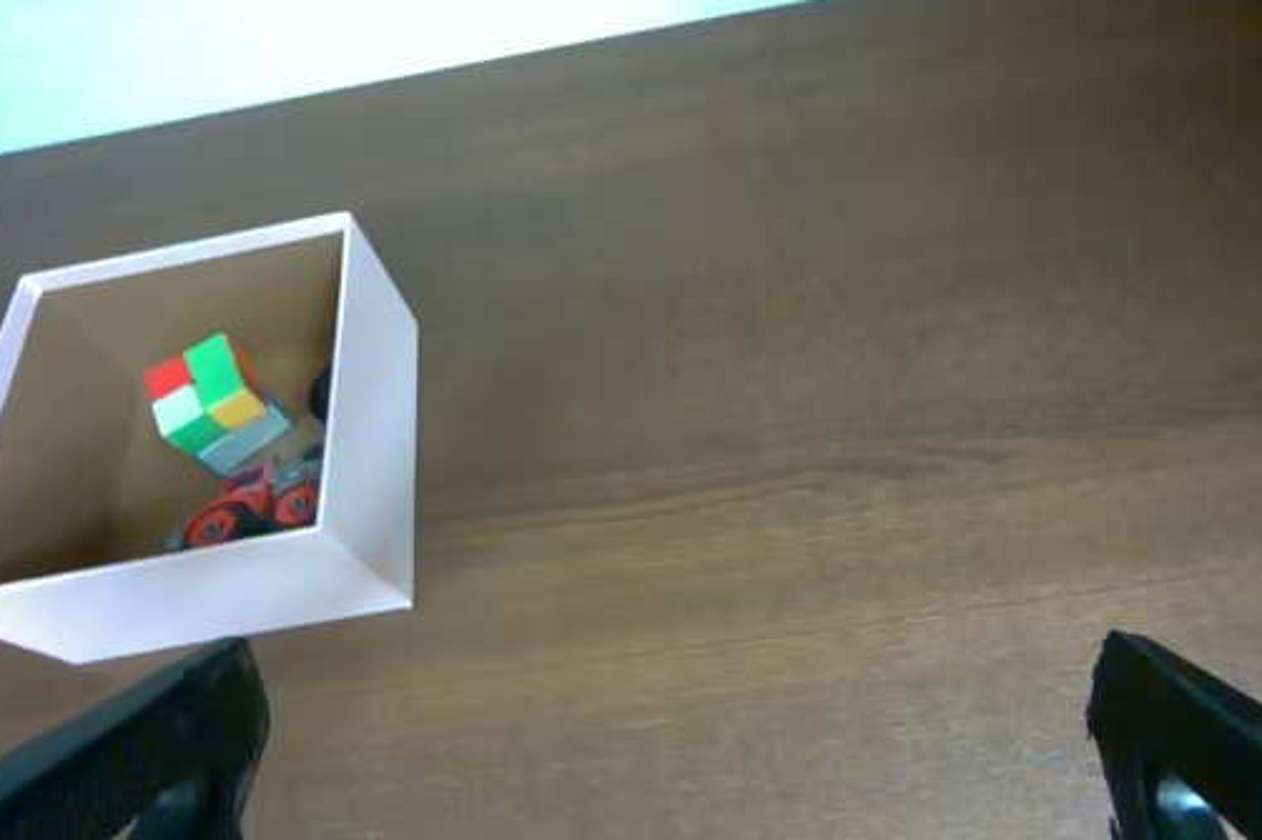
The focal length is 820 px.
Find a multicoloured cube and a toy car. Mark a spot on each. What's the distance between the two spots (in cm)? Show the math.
Multicoloured cube: pixel (217, 414), depth ≈ 44.8 cm
Toy car: pixel (267, 502), depth ≈ 40.8 cm
Offset across the image ≈ 6.4 cm
Depth offset = 44.8 − 40.8 = 4.0 cm
Distance = √(offset across the image² + depth offset²) = √(6.4² + 4.0²) = 7.5 cm
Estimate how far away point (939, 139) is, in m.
0.550
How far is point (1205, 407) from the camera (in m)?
0.424
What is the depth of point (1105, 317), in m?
0.460
